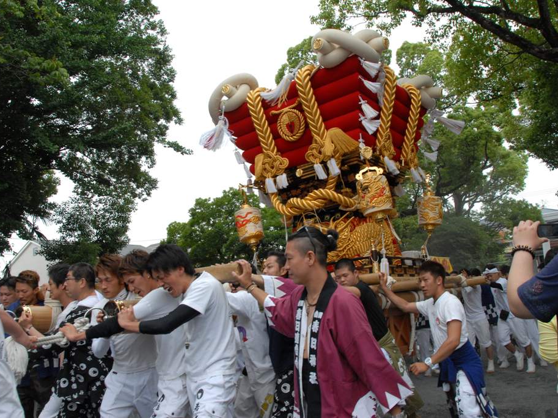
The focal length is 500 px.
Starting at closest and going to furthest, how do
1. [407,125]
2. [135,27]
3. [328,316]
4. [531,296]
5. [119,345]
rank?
[531,296], [328,316], [119,345], [407,125], [135,27]

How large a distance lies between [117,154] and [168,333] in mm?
12414

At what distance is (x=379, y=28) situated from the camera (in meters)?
10.2

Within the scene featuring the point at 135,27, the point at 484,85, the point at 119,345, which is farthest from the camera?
the point at 135,27

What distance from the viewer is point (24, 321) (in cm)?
355

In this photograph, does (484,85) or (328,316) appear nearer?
(328,316)

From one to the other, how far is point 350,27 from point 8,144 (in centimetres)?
861

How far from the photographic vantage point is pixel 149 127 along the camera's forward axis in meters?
14.3

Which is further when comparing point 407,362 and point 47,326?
point 407,362

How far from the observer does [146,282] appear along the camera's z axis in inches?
146

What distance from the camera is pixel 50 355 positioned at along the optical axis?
14.0ft

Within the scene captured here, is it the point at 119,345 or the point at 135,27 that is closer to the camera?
the point at 119,345

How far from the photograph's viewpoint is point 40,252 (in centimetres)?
1460

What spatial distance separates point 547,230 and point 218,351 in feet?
6.51

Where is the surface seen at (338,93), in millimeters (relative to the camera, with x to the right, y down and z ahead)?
(925, -1791, 7741)

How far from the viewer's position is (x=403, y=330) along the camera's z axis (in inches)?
224

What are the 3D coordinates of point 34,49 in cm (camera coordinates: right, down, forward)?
(-531, -348, 1098)

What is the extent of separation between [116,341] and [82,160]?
12127mm

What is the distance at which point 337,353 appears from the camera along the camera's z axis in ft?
8.19

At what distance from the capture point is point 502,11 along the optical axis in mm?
8018

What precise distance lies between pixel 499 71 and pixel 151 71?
9957mm

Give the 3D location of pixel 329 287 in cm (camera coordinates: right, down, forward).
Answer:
(27, 42, 269)

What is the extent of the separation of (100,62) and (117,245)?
253 inches
